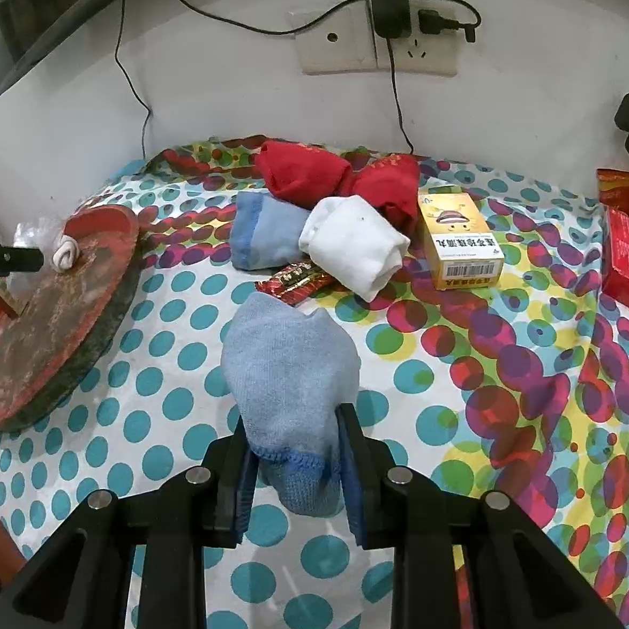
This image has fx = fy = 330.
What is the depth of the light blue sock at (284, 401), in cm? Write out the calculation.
Actual span ≈ 6.1 cm
Opposite edges: (272, 484), (299, 311)
Span in pixels = sqrt((299 - 272)^2 + (484 - 311)^2) = 175 px
Distance = focal length * actual span / span in pixels = 330 * 6.1 / 175 = 11.5 cm
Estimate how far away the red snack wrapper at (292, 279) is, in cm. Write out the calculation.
Actual span ≈ 2.6 cm
Opposite edges: (286, 267), (303, 299)
Span in pixels = sqrt((303 - 286)^2 + (299 - 267)^2) = 36 px
Distance = focal length * actual span / span in pixels = 330 * 2.6 / 36 = 23.8 cm
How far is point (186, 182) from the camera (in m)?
0.39
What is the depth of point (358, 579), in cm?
12.7
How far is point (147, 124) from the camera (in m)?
0.41
